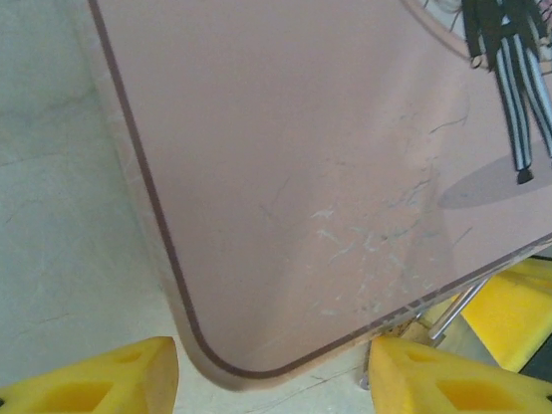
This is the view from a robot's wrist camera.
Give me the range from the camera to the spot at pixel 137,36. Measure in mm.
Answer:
around 66 mm
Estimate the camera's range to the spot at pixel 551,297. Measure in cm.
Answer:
around 13.2 cm
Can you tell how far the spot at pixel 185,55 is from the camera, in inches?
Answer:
around 2.7 in
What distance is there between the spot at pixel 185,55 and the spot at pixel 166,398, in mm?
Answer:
around 70 mm
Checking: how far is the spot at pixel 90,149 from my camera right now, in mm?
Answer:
around 141 mm
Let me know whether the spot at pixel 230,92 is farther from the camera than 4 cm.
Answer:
yes
